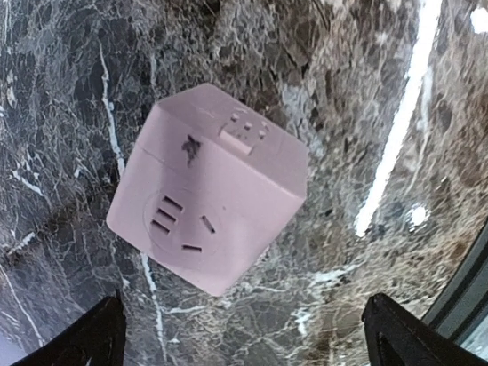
what sideways move puts the gripper in line with the pink charger?
Answer:
0.012 metres to the left or so.
0.05 metres forward along the gripper axis — would that still leave it short of the pink charger?
Answer:
no
From the camera's perspective on the wrist, up or down to point at the pink charger?
Answer:
Needs to go up.
